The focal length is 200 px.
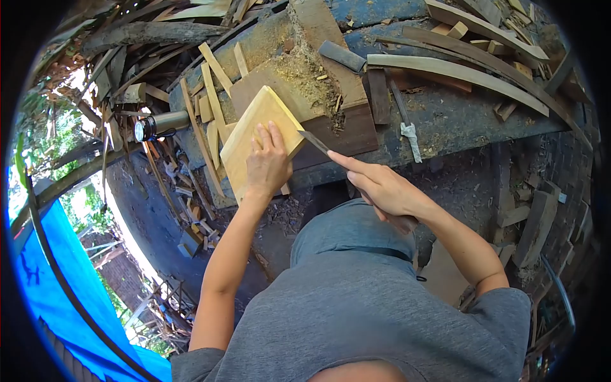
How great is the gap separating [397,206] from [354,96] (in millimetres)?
257

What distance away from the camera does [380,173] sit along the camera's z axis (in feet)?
0.87

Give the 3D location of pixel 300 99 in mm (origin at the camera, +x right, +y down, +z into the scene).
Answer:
(-16, -208, 406)

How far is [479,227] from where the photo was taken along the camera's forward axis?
1.09 metres

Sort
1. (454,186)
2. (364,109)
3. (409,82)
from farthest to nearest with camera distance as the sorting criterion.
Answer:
1. (454,186)
2. (409,82)
3. (364,109)

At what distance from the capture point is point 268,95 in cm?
38.9

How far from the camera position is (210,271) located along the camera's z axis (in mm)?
291

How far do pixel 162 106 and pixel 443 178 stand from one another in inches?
88.89

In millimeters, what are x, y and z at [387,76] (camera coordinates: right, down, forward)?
(229, -331, 457)

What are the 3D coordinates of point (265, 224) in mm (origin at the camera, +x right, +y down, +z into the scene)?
(-356, 282, 1628)

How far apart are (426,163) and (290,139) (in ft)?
3.35

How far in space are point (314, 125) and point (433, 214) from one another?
1.070 ft

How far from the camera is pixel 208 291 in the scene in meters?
0.27

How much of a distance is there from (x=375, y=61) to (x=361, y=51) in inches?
3.59

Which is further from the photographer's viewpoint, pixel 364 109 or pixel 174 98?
pixel 174 98

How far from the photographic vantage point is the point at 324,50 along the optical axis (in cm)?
33.5

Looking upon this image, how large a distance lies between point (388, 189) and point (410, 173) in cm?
102.4

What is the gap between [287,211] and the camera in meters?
1.55

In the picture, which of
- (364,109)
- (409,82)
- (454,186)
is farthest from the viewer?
(454,186)

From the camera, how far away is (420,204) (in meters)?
0.24

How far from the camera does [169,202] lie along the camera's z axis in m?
1.30

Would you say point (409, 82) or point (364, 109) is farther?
point (409, 82)
